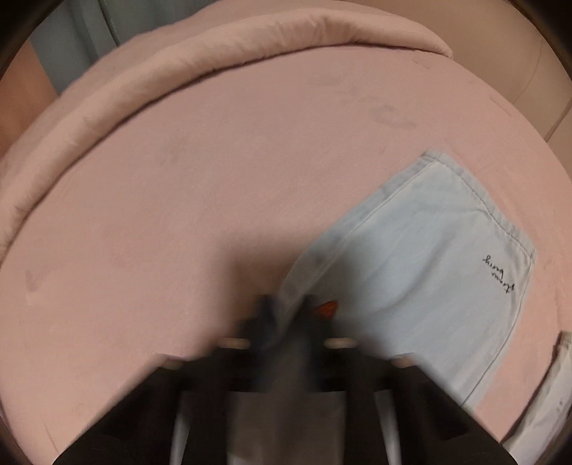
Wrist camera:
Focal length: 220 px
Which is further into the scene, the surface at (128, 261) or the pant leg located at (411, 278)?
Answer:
The surface at (128, 261).
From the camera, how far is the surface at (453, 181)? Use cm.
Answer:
13.4 cm.
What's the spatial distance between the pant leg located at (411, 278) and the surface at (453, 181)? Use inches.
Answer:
3.8 in.
